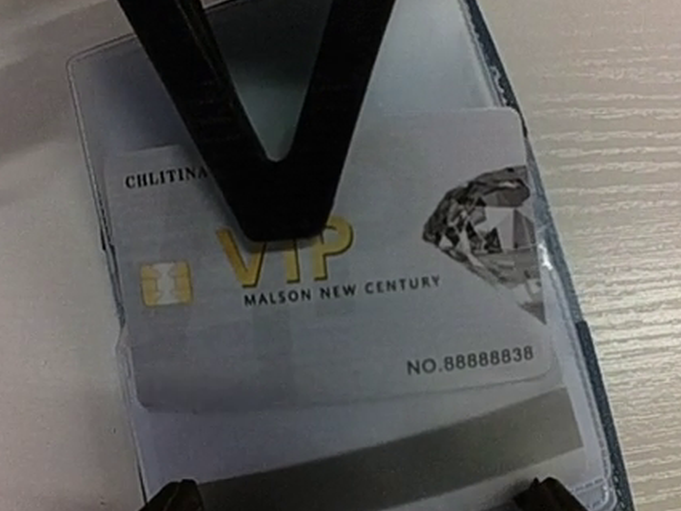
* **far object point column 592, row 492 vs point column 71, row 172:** point column 71, row 172
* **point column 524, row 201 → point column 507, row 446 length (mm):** 49
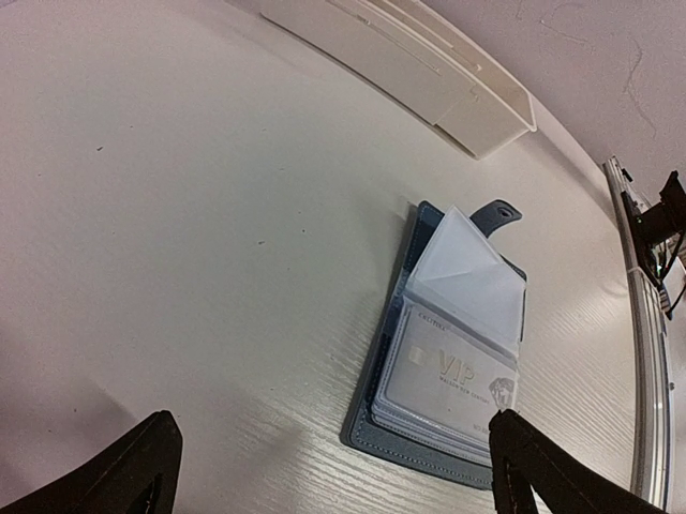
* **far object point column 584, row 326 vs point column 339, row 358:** point column 584, row 326
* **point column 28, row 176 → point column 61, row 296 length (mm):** 68
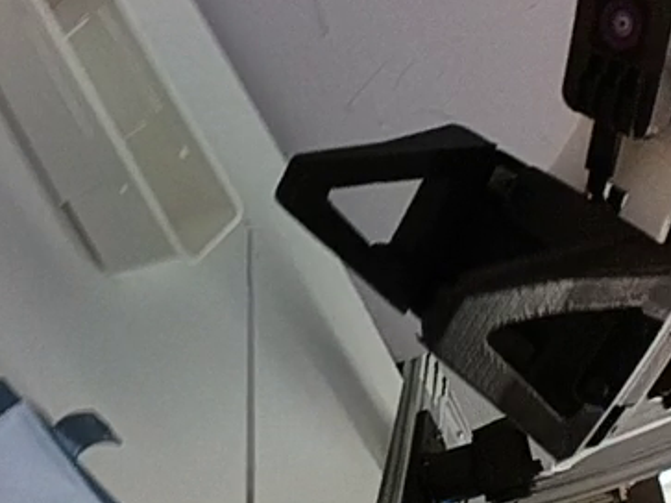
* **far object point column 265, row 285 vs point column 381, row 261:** point column 265, row 285
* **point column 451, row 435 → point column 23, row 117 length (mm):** 687
